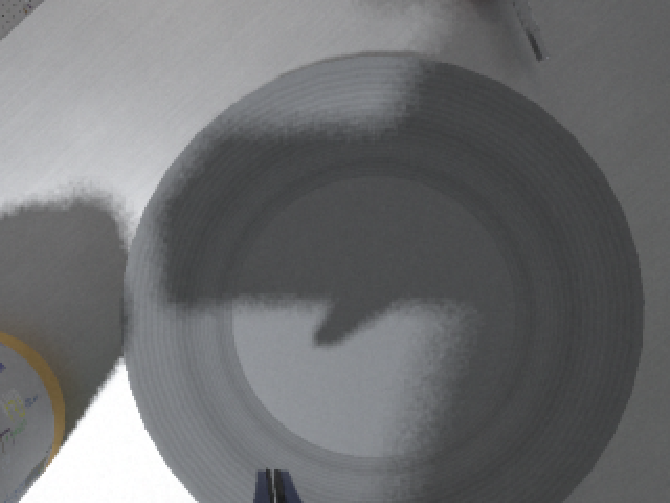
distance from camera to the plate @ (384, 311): 10 inches
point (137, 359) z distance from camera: 9 inches
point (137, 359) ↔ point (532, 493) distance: 6 inches
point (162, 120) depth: 10 inches
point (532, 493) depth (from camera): 10 inches
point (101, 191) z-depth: 9 inches
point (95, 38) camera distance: 9 inches
